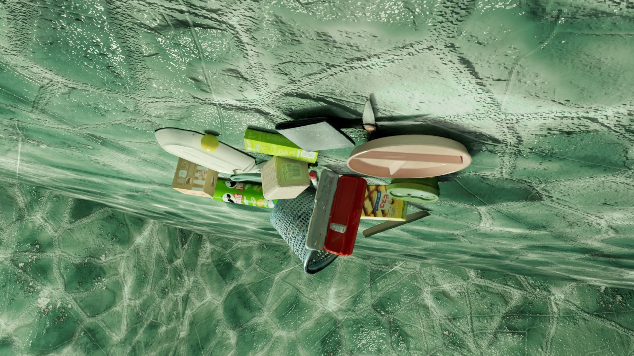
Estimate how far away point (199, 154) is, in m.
1.107
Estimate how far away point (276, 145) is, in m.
0.953
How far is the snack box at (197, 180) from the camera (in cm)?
126.9
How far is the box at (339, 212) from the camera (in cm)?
111.2
